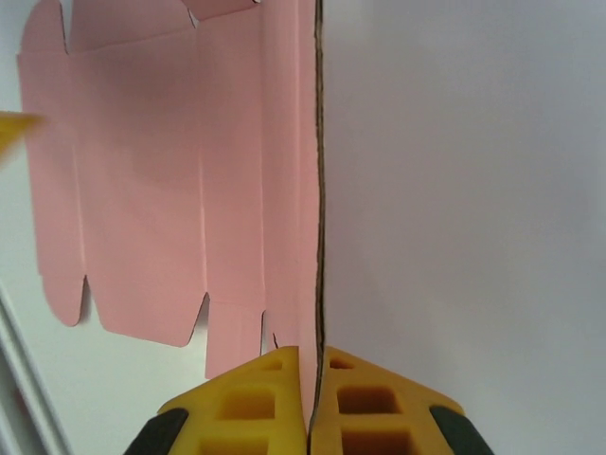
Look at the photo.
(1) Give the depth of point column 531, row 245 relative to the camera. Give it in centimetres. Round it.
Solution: The depth is 20 cm.
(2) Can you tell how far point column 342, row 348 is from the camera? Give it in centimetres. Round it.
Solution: Depth: 22 cm.
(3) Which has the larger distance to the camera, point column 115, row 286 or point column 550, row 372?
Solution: Point column 115, row 286 is further away.
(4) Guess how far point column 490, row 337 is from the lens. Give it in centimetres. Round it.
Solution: 21 cm.
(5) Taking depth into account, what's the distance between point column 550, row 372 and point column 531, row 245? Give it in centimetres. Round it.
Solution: Close to 7 cm.
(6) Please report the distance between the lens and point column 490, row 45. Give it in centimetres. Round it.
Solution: It's about 21 cm away.
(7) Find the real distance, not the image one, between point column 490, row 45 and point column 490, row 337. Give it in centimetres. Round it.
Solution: Estimated: 16 cm.
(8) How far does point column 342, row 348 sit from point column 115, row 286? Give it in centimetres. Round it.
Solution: The distance is about 15 cm.
